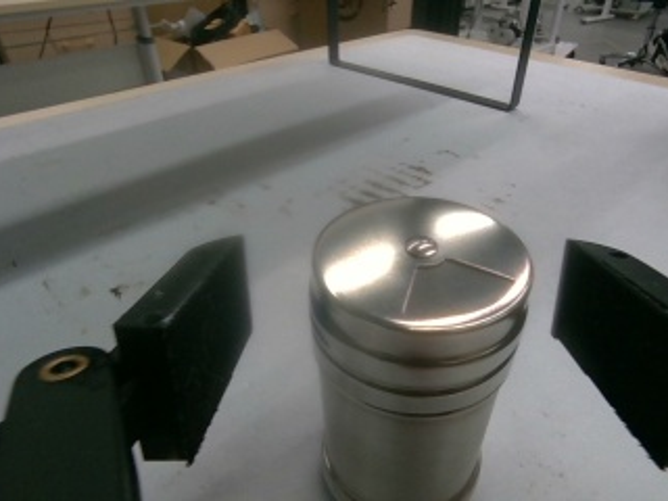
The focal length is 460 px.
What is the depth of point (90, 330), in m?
0.172
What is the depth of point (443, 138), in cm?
32.5
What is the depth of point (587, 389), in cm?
15.4
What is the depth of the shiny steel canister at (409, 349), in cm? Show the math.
Actual span ≈ 3.6 cm
Opposite edges: (316, 349), (514, 349)
Span in the image = 514 − 316 = 198 px
Distance from the camera = focal length × actual span ÷ span in the image = 460 × 3.6 ÷ 198 = 8.4 cm
